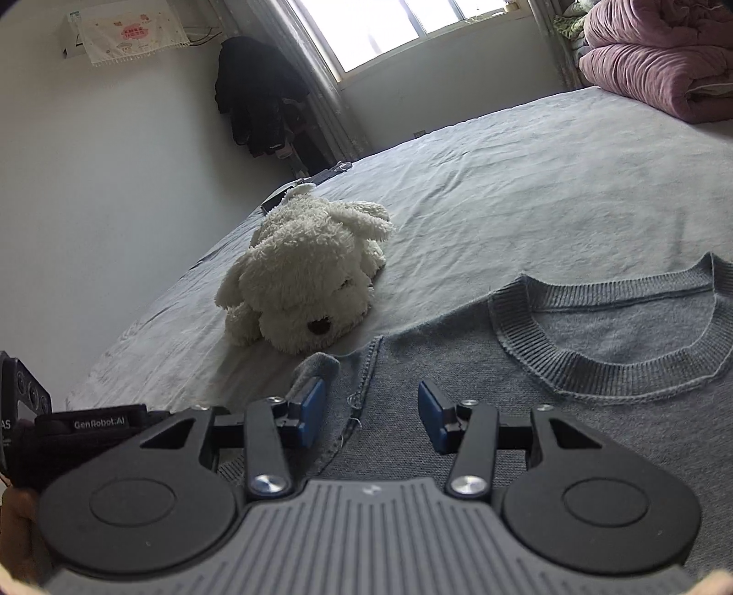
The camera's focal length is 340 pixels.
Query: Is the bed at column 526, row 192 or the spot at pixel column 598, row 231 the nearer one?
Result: the spot at pixel column 598, row 231
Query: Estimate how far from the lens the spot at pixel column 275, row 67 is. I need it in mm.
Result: 1721 millimetres
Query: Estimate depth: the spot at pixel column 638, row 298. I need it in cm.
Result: 16.5 centimetres
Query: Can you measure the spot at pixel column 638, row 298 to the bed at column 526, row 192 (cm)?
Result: 23.1 centimetres
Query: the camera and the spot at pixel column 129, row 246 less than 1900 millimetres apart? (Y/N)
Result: Y
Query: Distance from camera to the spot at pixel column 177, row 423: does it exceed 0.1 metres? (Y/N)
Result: N
